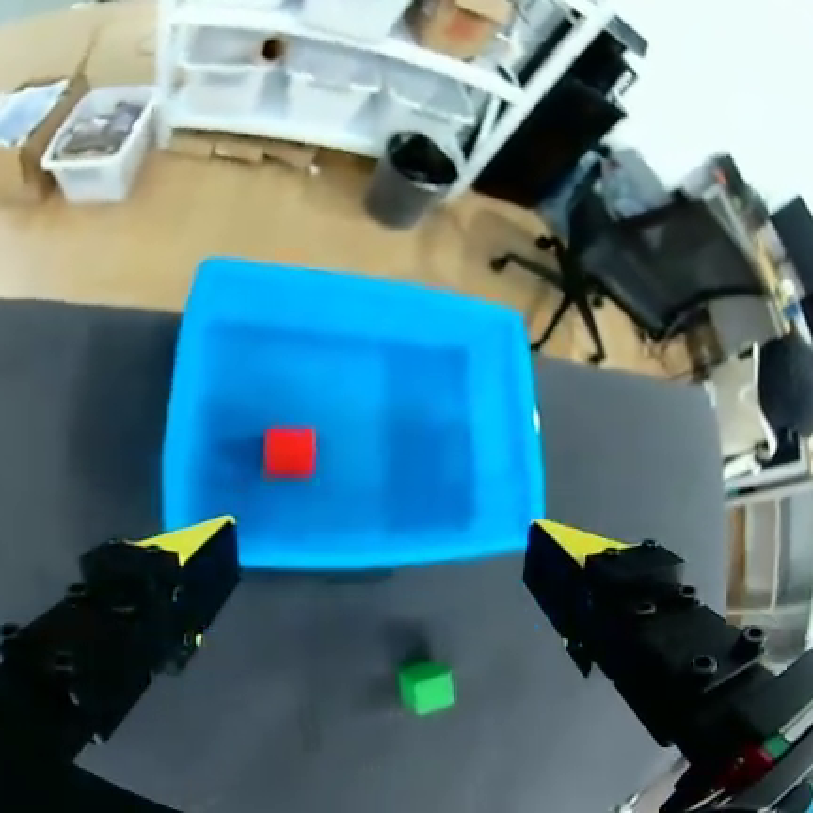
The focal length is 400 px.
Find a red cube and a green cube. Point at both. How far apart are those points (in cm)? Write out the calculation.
Red cube: at (288, 452), depth ≈ 23.4 cm
Green cube: at (424, 687), depth ≈ 21.5 cm
Gap in the image plane ≈ 19.2 cm
Depth gap = 23.4 - 21.5 = 1.9 cm
Distance = sqrt(gap in the image plane^2 + depth gap^2) = sqrt(19.2^2 + 1.9^2) = 19.3 cm
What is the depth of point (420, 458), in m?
0.295
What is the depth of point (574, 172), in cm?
134.7
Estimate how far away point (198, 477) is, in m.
0.235
